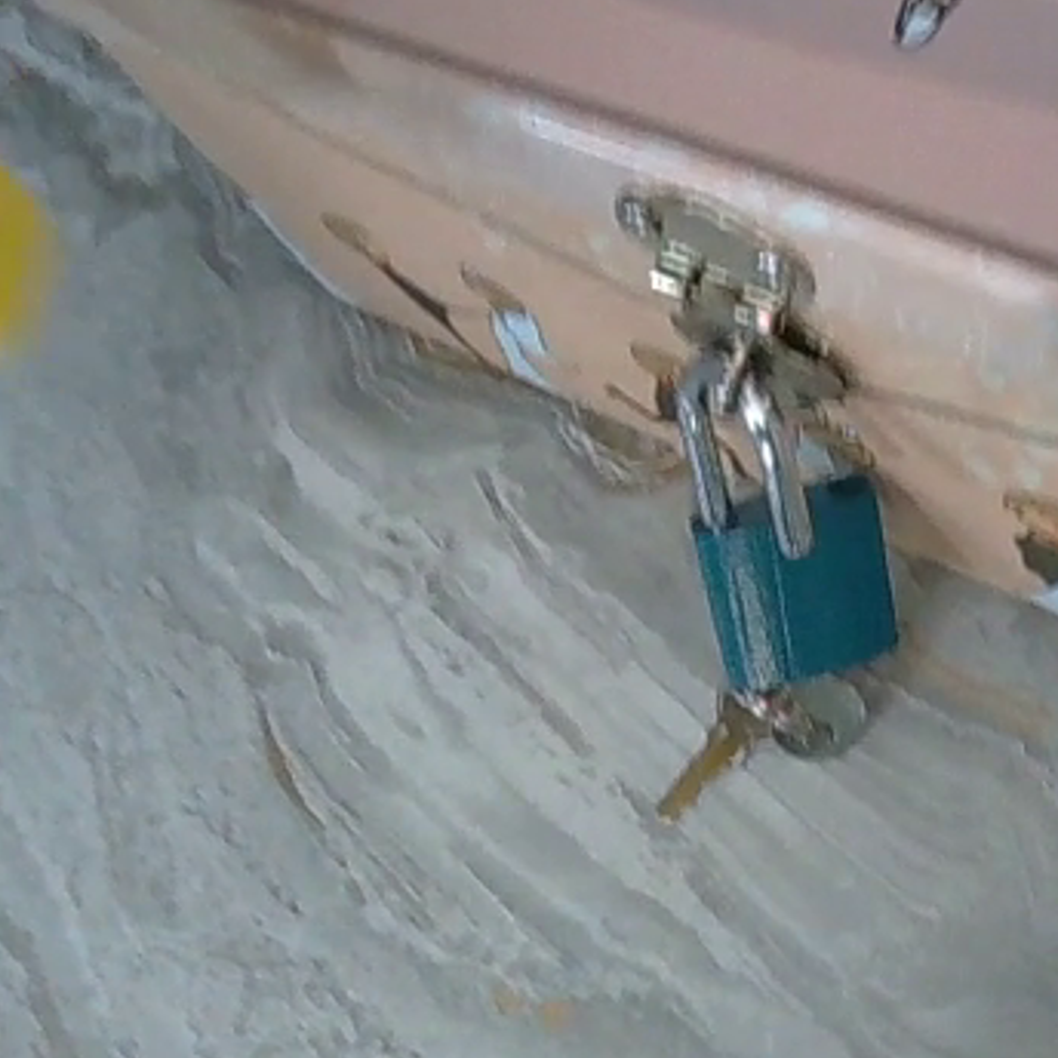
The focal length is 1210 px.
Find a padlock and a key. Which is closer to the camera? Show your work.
Padlock: pixel (798, 561), depth: about 15.7 cm
Key: pixel (736, 730), depth: about 18.4 cm
Comparison: 15.7 < 18.4
Answer: padlock
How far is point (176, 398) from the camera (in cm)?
23.0
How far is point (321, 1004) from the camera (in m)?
0.189
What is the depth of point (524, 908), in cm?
18.5
